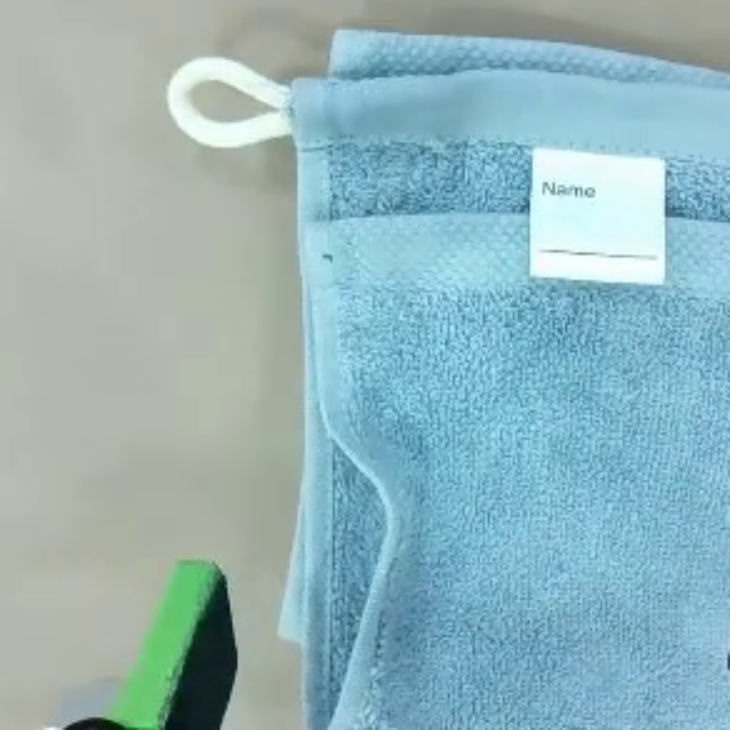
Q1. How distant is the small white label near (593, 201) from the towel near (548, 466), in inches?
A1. Just about 2.6 inches.

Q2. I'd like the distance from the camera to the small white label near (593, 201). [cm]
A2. About 20.1 centimetres from the camera.

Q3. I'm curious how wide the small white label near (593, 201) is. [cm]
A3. Around 3.0 centimetres, I'd say.

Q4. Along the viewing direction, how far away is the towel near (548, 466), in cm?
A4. That's 22.2 centimetres.

